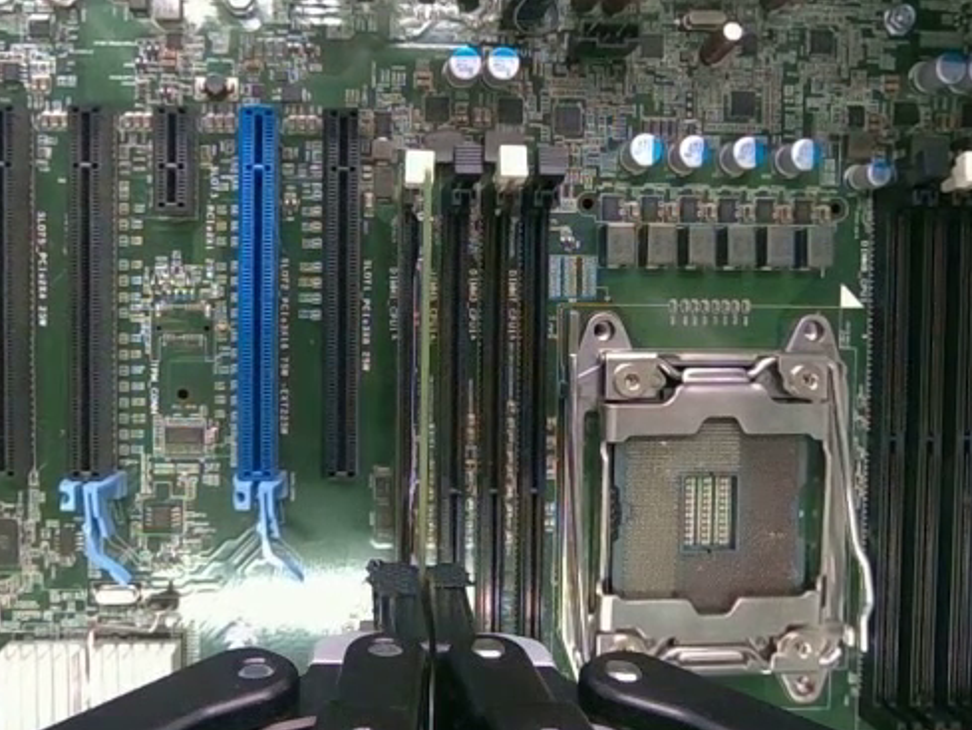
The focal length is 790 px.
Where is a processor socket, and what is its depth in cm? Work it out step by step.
Pixel: (710, 534)
Edge pixels: (562, 503), (858, 509)
Size in pixels = √((858 - 562)² + (509 - 503)²) = 296 px
Real size ≈ 7.7 cm
Distance from the camera = focal length · real size / size in pixels = 790 · 7.7 / 296 = 20.6 cm
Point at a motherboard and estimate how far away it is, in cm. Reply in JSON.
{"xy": [237, 285], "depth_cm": 19.7}
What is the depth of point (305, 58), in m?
0.196
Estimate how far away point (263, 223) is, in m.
0.191
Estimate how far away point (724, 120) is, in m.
0.202
